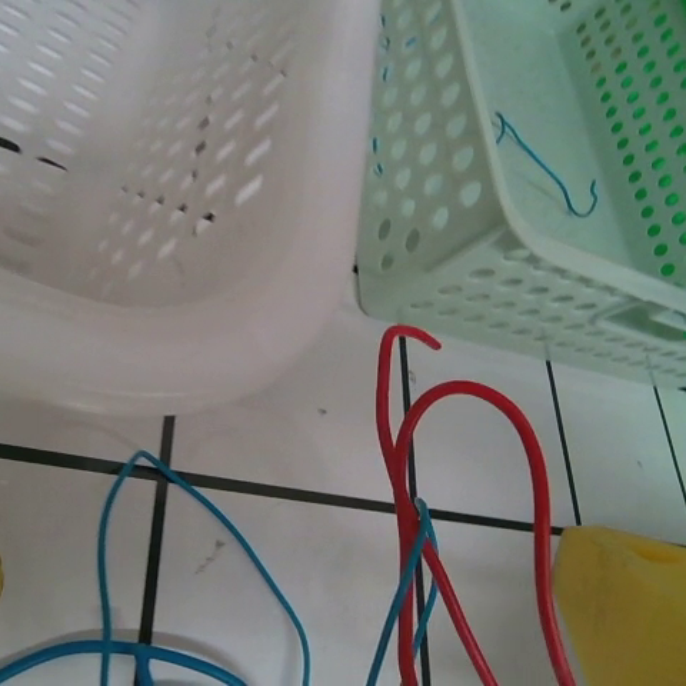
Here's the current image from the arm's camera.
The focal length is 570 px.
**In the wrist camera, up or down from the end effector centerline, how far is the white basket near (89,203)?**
up by 3 cm

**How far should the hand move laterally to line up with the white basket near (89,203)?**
left by 6 cm

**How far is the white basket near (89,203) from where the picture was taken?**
19 cm

